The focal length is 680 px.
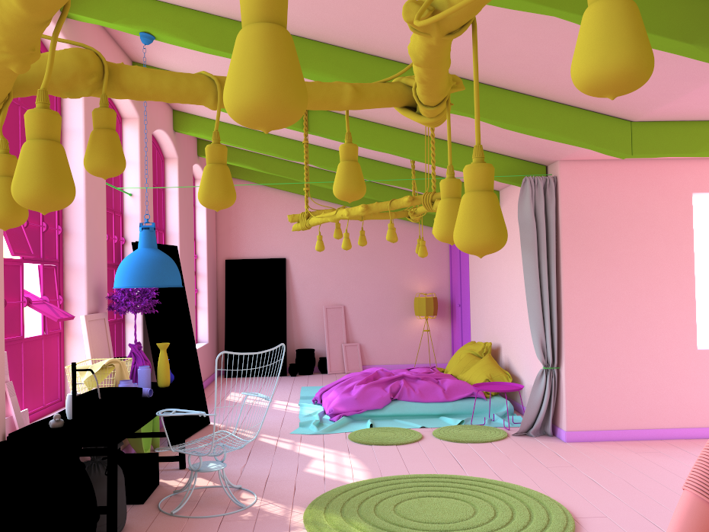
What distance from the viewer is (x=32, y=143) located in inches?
44.1

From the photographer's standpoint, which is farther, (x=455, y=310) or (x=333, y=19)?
(x=455, y=310)

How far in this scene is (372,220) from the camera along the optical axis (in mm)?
13044

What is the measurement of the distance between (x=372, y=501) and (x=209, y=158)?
3898 mm

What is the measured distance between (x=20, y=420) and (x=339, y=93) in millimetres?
3762

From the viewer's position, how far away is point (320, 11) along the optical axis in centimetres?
471

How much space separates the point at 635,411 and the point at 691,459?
852 millimetres

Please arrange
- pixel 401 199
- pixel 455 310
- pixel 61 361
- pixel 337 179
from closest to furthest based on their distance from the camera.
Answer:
pixel 337 179, pixel 61 361, pixel 401 199, pixel 455 310

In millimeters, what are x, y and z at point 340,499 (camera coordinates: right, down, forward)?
(-110, 1771, 5107)

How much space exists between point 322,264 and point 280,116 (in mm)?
12194

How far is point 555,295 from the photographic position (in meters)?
7.08

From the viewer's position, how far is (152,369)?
782 centimetres

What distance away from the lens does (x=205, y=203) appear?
5.79 feet

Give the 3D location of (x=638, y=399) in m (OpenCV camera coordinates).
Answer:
(2.96, 1.39, 7.08)

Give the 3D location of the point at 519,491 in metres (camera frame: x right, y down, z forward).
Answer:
(1.29, 1.75, 5.27)

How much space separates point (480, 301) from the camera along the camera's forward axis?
34.9 feet

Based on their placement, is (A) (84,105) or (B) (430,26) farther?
(A) (84,105)

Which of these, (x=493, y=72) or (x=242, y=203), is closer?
(x=493, y=72)

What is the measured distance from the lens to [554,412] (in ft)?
24.1

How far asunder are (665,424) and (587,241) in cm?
207

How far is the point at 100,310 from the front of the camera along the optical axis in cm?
600

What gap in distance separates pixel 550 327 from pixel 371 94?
5.72 m

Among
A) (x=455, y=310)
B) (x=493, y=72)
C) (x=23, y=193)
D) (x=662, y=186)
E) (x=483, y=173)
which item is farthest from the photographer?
(x=455, y=310)
